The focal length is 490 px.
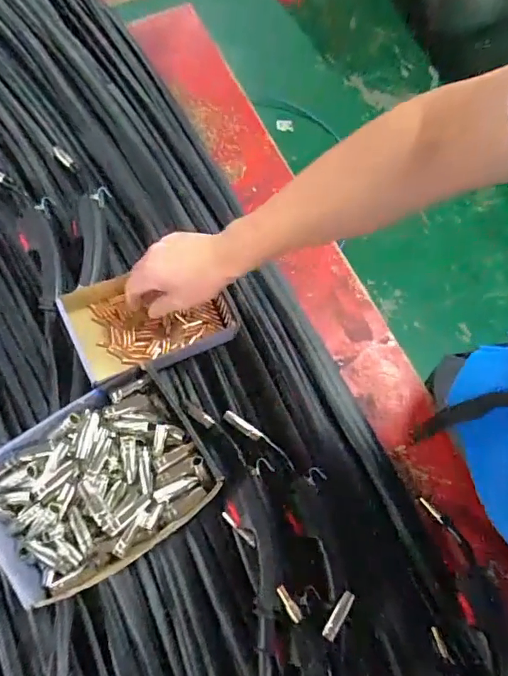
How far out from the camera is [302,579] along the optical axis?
0.572m

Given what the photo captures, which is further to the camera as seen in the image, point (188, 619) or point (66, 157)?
point (66, 157)

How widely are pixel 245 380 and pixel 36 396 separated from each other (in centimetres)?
28.3

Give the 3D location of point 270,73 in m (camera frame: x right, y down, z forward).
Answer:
(0.059, -0.916, 1.690)

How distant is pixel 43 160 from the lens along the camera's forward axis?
0.747 meters

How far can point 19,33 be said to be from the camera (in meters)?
0.825

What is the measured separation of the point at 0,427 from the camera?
0.646 meters

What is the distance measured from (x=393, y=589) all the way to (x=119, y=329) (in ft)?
1.604

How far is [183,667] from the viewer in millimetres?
592

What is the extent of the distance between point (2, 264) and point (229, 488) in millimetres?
457

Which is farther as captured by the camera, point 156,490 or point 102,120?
point 102,120

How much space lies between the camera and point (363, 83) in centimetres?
184.0

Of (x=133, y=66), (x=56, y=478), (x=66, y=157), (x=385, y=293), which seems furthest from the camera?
(x=385, y=293)

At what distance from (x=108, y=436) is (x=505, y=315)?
1.364 m

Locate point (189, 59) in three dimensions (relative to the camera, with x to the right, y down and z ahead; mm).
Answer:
(-117, -504, 883)

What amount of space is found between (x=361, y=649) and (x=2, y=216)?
0.744 meters

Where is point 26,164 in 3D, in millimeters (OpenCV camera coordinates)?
(-344, -262, 740)

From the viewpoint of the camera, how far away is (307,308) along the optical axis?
74.6 centimetres

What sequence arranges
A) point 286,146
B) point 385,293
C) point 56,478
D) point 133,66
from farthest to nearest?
1. point 286,146
2. point 385,293
3. point 133,66
4. point 56,478

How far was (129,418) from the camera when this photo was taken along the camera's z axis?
0.595 meters

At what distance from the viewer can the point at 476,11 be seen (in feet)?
6.923

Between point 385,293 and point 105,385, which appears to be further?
point 385,293

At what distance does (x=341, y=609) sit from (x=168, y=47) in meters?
0.921
